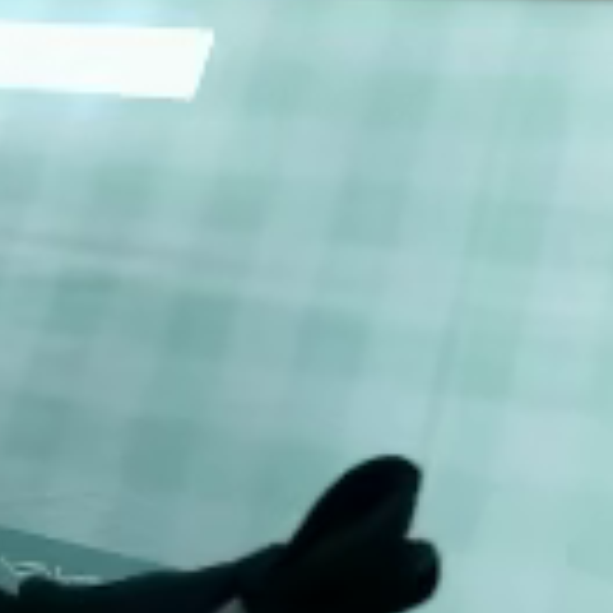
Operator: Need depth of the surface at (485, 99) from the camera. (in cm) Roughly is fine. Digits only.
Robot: 63
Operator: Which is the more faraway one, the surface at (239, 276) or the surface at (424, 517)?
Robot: surface at (239, 276)
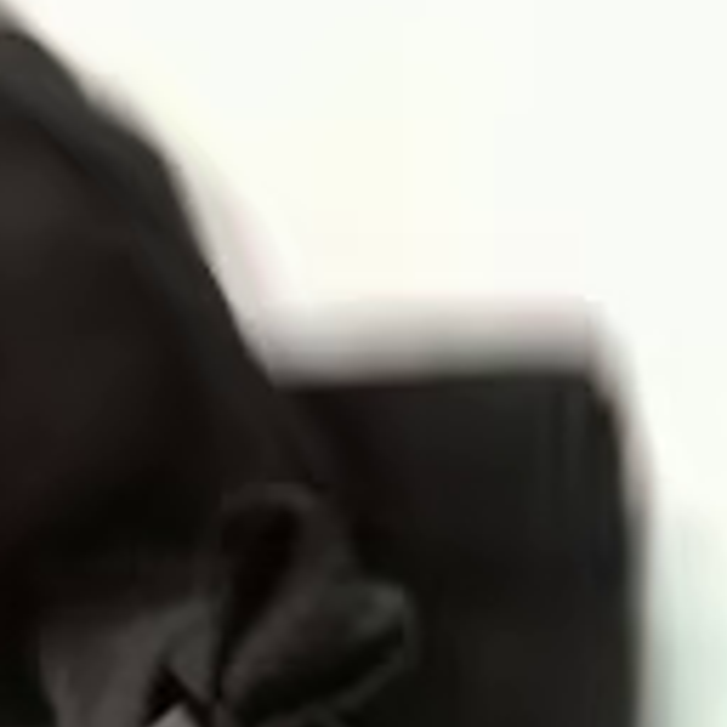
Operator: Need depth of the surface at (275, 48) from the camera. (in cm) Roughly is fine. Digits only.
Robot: 33
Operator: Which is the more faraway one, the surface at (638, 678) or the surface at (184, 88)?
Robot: surface at (184, 88)
